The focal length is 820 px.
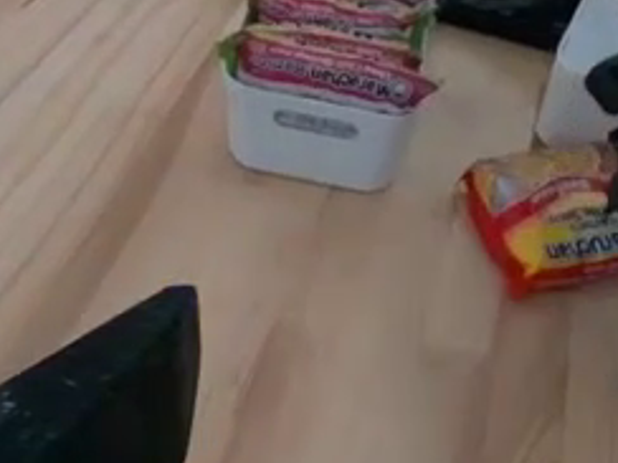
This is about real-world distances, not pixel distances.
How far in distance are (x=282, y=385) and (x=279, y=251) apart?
0.336ft

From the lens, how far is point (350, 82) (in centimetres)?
53.5

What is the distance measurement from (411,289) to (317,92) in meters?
0.15

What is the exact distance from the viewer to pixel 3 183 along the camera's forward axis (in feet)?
1.89

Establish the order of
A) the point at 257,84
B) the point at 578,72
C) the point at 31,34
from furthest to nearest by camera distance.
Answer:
the point at 31,34 > the point at 578,72 > the point at 257,84

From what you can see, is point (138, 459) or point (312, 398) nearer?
point (138, 459)

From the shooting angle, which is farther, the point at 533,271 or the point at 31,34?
the point at 31,34

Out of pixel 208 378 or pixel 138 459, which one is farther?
pixel 208 378

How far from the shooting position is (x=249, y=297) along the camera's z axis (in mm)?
537

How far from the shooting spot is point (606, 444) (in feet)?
1.62

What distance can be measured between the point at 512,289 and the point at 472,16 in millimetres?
313

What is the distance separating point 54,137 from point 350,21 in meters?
0.23

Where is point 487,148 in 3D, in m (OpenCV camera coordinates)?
(0.145, -0.068, 0.658)

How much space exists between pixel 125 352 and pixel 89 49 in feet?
2.09

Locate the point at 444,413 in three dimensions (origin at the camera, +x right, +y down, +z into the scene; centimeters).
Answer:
(8.2, 10.9, 49.6)

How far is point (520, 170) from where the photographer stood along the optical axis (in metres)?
0.60

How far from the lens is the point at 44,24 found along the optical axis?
0.70 metres

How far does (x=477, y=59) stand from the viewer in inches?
28.97

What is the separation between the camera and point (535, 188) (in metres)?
0.59

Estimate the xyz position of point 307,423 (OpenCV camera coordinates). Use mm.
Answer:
(0, 111, 483)

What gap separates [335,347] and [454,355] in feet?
0.25

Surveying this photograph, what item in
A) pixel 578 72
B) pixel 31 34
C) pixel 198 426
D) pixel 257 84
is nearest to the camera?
pixel 198 426

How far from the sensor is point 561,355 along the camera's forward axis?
532 millimetres
